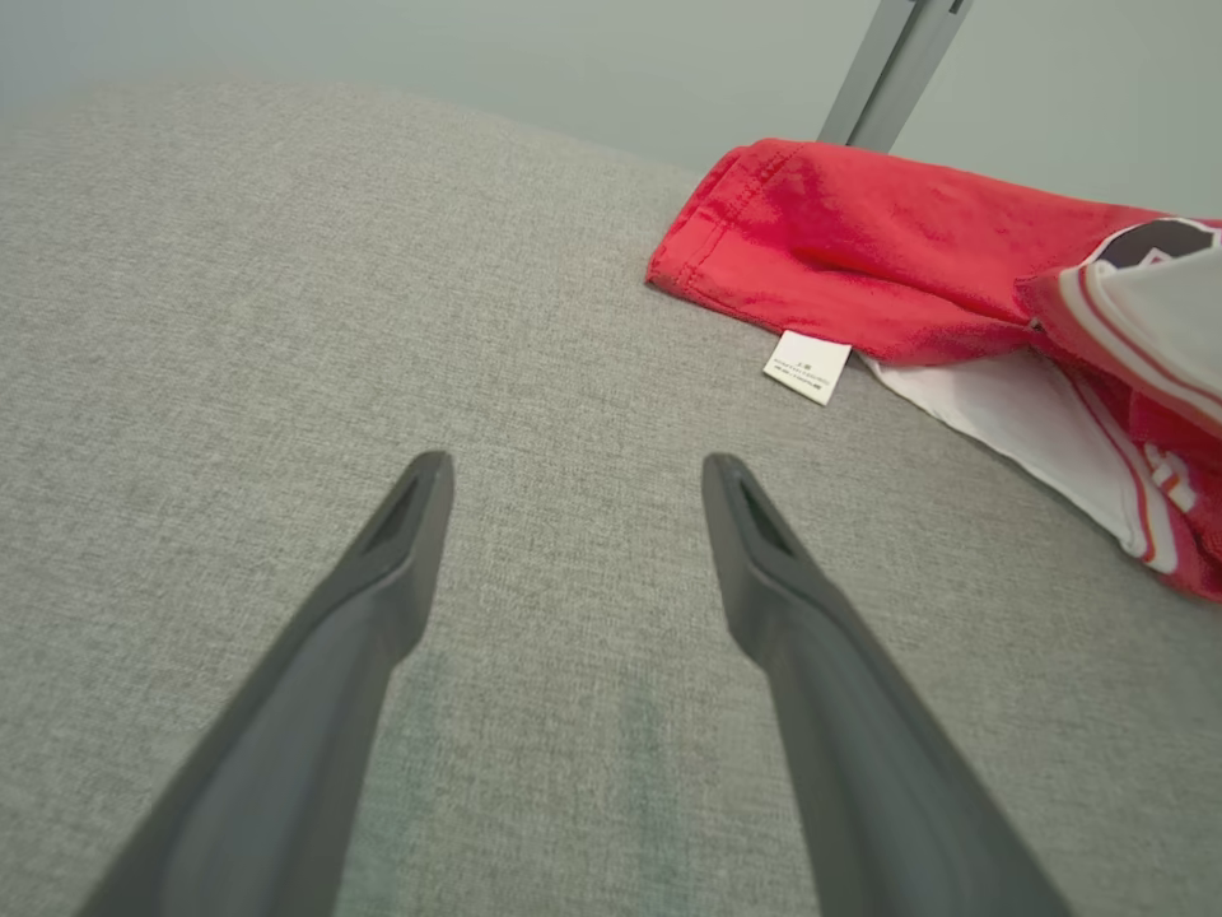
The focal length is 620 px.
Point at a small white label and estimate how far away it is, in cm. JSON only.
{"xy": [805, 364], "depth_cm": 23.3}
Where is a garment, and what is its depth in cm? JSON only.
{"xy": [906, 259], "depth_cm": 26.5}
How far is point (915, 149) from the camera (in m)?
0.63
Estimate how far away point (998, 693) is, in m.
0.16
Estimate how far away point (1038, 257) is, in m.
0.26
